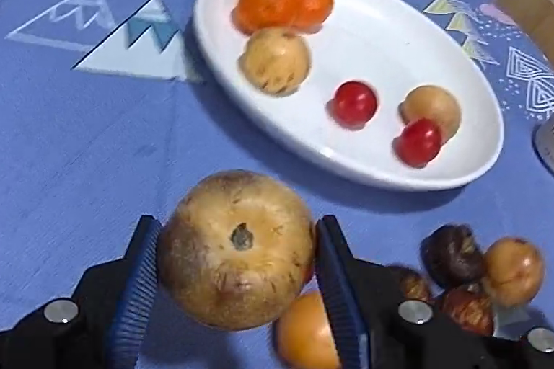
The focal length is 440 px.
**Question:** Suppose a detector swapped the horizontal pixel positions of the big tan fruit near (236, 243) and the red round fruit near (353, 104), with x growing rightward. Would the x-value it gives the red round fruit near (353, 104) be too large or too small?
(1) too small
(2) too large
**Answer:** (1)

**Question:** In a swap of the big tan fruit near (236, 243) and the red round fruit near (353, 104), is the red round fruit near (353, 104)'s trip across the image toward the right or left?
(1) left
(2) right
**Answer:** (1)

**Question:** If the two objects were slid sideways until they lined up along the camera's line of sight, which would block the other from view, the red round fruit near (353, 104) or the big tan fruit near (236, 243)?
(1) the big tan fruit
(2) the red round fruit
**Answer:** (1)

